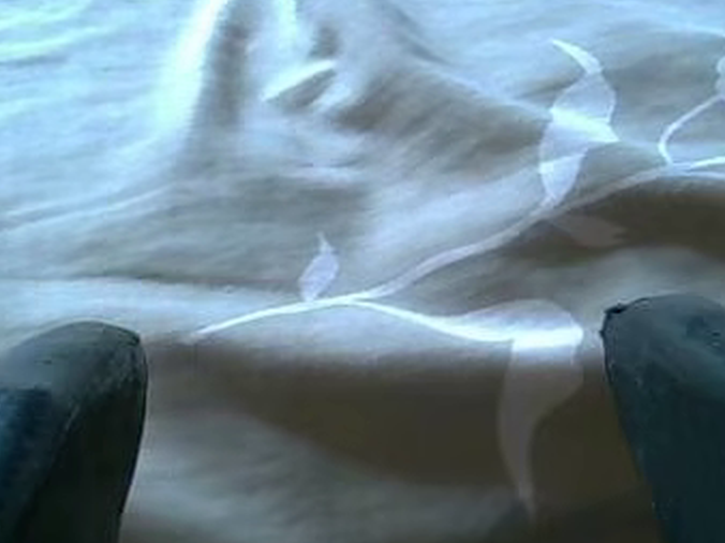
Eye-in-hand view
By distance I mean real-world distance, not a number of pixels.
distance point (x=376, y=63) to point (x=533, y=200): 6.7 centimetres
camera depth of point (x=533, y=200): 21.9 centimetres
point (x=470, y=256) range from camera: 21.1 centimetres
farther item, point (x=277, y=477) vs point (x=376, y=63): Point (x=376, y=63)
point (x=674, y=207) camera depth: 21.9 centimetres
d(point (x=522, y=438), point (x=571, y=256)): 4.7 centimetres
measured distance point (x=470, y=256) to point (x=674, y=207): 5.5 centimetres
